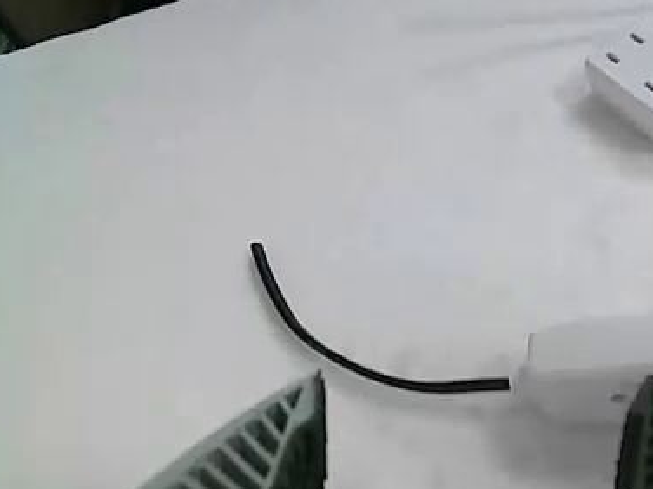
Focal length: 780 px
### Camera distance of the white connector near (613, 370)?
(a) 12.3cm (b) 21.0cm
(b)

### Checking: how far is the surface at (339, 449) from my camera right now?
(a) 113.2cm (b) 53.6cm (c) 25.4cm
(c)

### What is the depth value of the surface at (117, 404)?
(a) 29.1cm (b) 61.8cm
(a)

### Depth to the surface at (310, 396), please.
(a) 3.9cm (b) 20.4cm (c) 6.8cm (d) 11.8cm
(d)

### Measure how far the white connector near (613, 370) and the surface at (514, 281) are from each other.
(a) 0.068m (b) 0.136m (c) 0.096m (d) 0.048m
(a)

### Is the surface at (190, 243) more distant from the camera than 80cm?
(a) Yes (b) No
(b)

